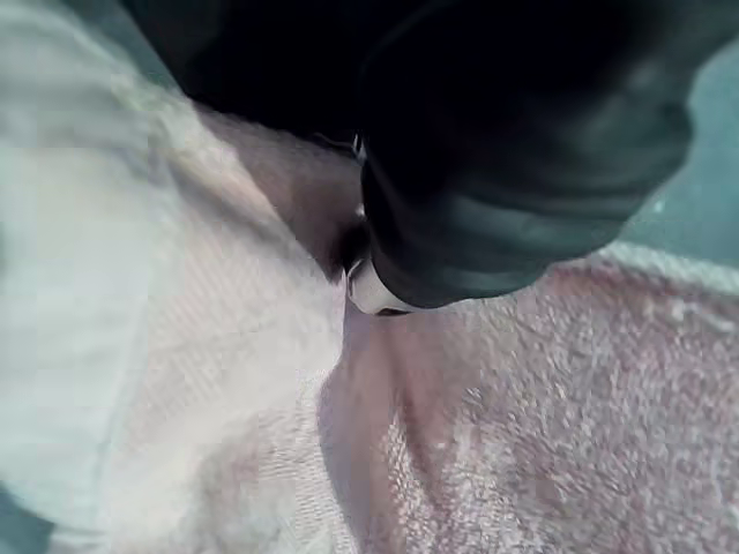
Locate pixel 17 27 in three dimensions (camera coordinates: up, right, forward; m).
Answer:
(0.079, -0.108, 0.101)

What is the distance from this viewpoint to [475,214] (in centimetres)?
6.2

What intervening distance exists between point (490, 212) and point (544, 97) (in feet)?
0.071

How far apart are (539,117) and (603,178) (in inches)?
0.44

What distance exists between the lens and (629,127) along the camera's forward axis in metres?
0.039

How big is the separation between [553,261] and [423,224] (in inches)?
1.00

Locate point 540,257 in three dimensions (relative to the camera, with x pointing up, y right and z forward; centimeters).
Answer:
(0.6, 2.8, 6.1)

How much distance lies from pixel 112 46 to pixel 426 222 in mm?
118

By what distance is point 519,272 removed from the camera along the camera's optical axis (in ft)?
0.218

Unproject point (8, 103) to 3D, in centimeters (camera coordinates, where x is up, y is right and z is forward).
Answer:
(5.3, -10.5, 9.7)

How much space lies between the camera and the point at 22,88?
100mm

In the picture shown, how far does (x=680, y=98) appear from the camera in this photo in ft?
0.140

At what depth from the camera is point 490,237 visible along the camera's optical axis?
6.1cm

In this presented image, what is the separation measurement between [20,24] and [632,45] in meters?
0.158

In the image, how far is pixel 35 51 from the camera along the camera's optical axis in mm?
104

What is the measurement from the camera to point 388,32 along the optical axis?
0.064 m

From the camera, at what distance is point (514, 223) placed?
0.191 feet

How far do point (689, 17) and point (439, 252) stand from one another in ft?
0.152
